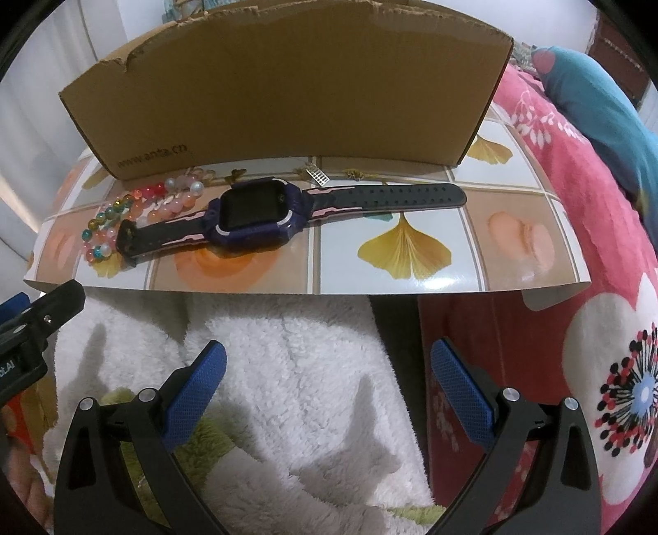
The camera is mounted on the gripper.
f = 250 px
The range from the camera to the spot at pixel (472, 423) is 62mm.
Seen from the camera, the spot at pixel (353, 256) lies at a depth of 116mm.
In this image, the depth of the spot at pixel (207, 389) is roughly 87mm.
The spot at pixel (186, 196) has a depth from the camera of 133mm.
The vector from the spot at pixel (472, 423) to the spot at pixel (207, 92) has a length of 209mm.
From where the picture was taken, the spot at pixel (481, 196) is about 135mm away.
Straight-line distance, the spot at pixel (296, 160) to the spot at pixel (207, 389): 134mm.
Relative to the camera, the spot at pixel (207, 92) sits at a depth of 115mm.
